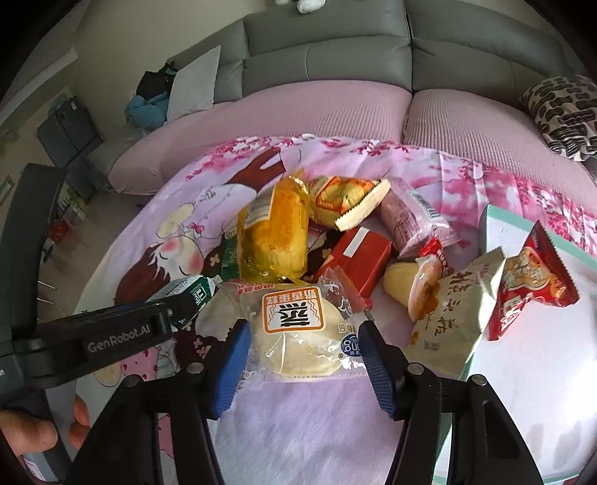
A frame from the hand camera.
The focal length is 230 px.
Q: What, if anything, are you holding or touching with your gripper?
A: The gripper's blue-tipped fingers are on either side of a clear-wrapped, pale round snack and appear to be gripping it.
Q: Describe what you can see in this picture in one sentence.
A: A black gripper with blue fingertips reaches over a pile of packaged snacks on a pink, cartoon-printed tablecloth, with a white tray to the right and a grey and pink sofa behind.
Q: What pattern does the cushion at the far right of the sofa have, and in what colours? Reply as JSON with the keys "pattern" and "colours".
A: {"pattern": "irregular blotches", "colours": ["black", "white"]}
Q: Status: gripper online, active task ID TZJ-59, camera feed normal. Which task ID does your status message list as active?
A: TZJ-59
Q: what is distance of point (x=216, y=108) to the camera
Answer in inches. Answer in JSON.
A: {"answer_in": 33.7}
